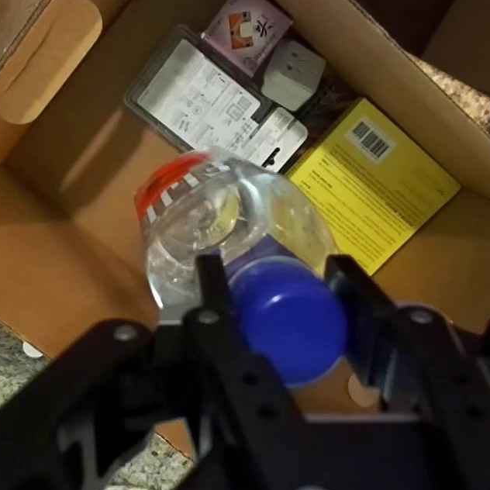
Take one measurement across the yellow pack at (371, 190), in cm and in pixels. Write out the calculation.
True size: about 13.8 cm
Edges: (321, 142), (414, 231)
Size in pixels = sqrt((414 - 321)^2 + (231 - 142)^2) = 129 px
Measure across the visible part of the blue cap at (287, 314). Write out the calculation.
True size: about 3.5 cm
Edges: (250, 265), (329, 370)
Size in pixels = sqrt((329 - 250)^2 + (370 - 265)^2) = 131 px
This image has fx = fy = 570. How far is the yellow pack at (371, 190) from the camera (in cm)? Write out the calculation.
Depth = focal length * true size / size in pixels = 570 * 13.8 / 129 = 61.0 cm
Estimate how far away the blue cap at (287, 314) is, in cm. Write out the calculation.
Depth = focal length * true size / size in pixels = 570 * 3.5 / 131 = 15.2 cm
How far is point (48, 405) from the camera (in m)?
0.096
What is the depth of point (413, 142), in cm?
56.5
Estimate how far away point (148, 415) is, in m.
0.120
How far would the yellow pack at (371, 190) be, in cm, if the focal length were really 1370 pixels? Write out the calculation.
Depth = focal length * true size / size in pixels = 1370 * 13.8 / 129 = 146.6 cm
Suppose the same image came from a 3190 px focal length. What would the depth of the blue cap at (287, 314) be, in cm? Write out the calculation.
Depth = focal length * true size / size in pixels = 3190 * 3.5 / 131 = 85.2 cm
